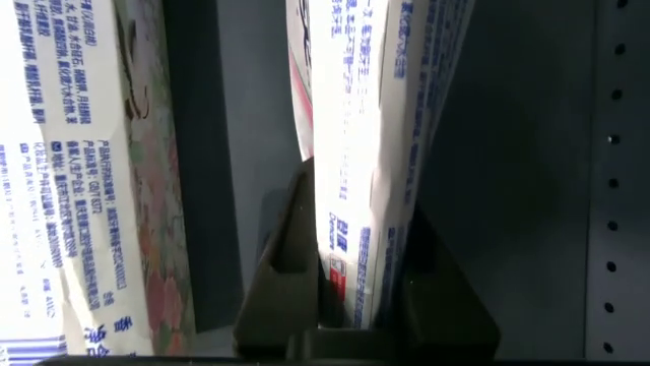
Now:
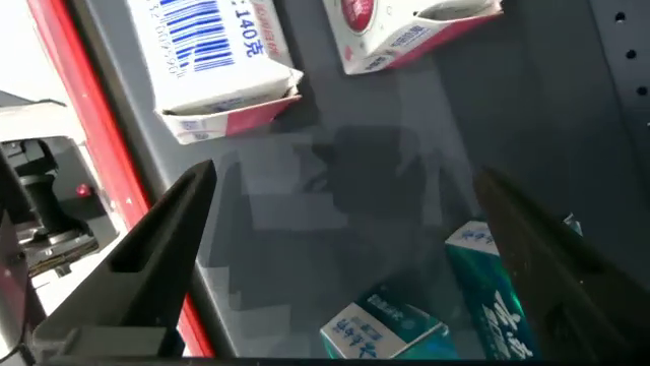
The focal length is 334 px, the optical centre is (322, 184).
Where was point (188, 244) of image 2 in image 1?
on the gripper
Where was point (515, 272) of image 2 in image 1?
on the gripper
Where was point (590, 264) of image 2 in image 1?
on the gripper
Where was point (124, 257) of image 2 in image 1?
on the gripper
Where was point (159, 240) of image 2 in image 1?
on the gripper
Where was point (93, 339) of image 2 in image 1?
on the gripper
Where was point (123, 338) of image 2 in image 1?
on the gripper
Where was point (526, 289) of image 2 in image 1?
on the gripper
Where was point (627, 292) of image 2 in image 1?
on the gripper
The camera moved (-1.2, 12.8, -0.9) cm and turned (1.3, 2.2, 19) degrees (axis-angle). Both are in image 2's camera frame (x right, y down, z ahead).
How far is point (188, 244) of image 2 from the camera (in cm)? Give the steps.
Same point in image 1: it moves with the camera, so can't triangulate
Depth by eye: about 9.9 cm
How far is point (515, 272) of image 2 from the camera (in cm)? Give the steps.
Same point in image 1: it moves with the camera, so can't triangulate
Depth by eye: about 9.8 cm
